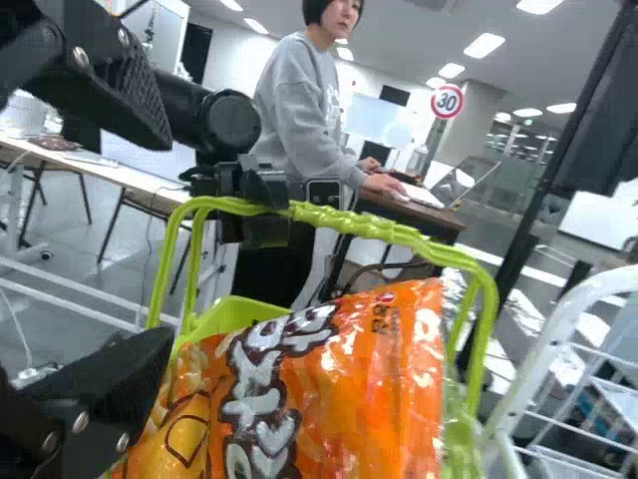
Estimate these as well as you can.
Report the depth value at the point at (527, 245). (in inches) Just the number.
71.0
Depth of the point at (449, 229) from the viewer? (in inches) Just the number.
46.0
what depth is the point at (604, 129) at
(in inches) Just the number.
58.7
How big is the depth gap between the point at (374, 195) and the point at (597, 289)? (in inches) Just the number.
34.9
